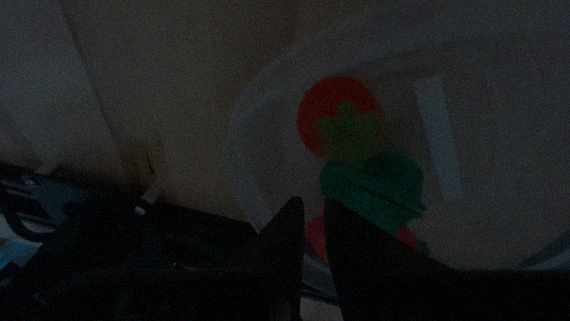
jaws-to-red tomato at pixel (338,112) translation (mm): right 15, up 30, forward 44
